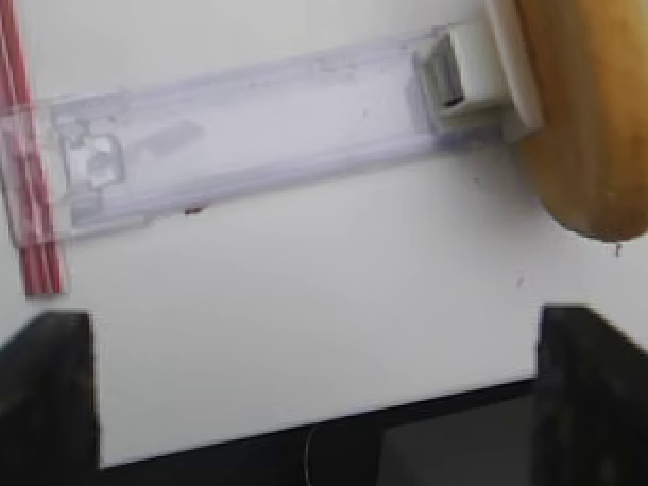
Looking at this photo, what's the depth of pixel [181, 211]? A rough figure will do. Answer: 291 millimetres
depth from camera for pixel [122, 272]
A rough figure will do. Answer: 290 millimetres
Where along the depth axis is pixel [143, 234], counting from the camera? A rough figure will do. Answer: 291 millimetres
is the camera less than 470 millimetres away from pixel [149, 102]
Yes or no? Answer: yes
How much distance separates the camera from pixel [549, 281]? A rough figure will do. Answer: 297 millimetres
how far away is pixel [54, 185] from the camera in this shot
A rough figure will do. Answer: 289 millimetres
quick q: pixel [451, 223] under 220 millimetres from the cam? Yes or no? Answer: no
